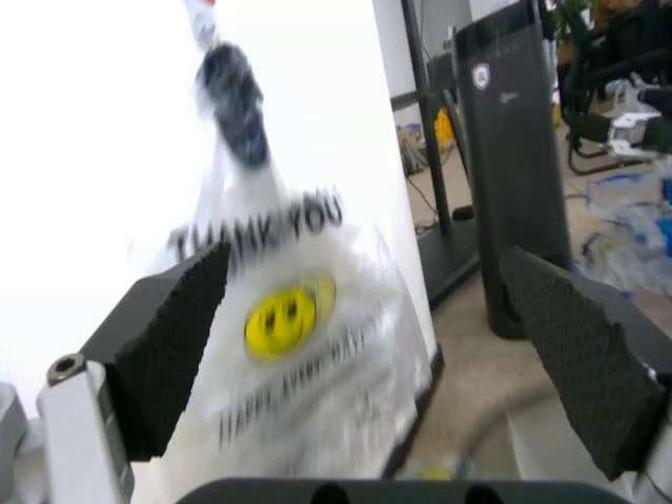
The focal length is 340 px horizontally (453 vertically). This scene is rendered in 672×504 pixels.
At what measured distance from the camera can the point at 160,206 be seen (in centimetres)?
31.8

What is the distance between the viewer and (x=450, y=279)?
4.027 ft

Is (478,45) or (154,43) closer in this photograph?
(154,43)

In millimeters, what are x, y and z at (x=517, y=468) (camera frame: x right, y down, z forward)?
(327, 293, 615)

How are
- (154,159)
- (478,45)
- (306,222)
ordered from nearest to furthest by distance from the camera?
(154,159)
(306,222)
(478,45)

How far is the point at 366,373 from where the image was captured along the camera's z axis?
0.46 m

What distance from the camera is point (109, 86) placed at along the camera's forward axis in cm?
31.0

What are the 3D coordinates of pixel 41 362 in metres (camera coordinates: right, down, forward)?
(-0.220, 0.062, 0.254)

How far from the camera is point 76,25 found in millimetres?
294

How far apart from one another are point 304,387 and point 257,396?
0.07 metres

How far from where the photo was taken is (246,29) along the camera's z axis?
45.4 centimetres

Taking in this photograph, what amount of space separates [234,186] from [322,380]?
20.6 centimetres

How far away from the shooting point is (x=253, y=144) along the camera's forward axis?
1.314 feet

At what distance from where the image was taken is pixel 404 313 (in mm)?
494

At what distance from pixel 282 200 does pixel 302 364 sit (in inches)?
5.98

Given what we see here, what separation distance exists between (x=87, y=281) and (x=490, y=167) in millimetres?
848

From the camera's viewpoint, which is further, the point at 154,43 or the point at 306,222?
the point at 306,222

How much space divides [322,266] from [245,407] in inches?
6.41

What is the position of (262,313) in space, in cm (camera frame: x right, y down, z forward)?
(-8.2, 5.2, 38.7)

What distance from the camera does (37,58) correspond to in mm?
270

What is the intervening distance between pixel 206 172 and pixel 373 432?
1.044ft

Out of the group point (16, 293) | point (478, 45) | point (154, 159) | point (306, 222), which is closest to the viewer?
point (16, 293)

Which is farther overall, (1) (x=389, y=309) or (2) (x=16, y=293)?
(1) (x=389, y=309)
